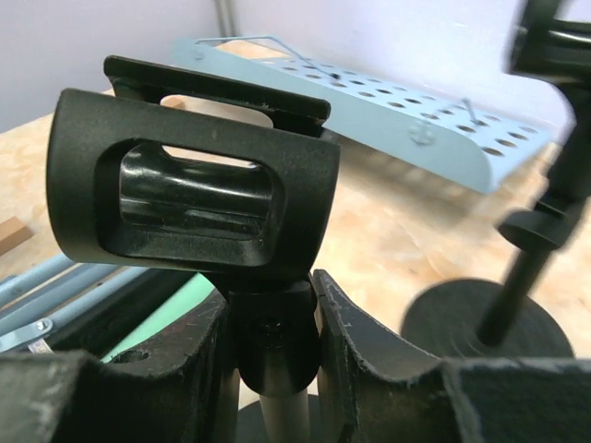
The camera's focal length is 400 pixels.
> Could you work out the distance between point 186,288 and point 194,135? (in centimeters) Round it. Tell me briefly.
Estimated: 23 centimetres.
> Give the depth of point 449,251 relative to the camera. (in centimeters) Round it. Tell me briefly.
Estimated at 35 centimetres.
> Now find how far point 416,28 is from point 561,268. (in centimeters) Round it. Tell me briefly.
They're about 36 centimetres apart.
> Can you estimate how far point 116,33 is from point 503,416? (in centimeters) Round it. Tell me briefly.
The distance is about 76 centimetres.
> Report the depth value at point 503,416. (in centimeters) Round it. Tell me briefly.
Depth: 3 centimetres.
